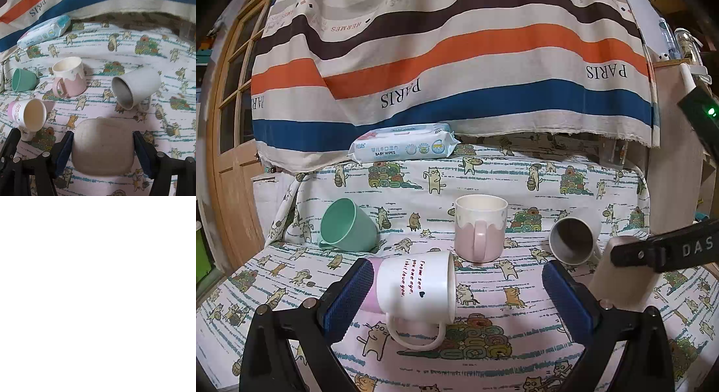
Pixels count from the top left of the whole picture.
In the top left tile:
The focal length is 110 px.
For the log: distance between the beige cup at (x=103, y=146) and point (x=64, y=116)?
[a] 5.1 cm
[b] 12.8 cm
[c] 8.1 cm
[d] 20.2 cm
[d] 20.2 cm
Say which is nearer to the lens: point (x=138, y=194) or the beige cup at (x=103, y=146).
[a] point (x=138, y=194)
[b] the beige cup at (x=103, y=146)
[b] the beige cup at (x=103, y=146)
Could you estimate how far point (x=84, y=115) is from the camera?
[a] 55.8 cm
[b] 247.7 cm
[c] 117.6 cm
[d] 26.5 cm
[d] 26.5 cm
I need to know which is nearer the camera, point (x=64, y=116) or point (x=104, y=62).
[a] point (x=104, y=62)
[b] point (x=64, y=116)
[b] point (x=64, y=116)
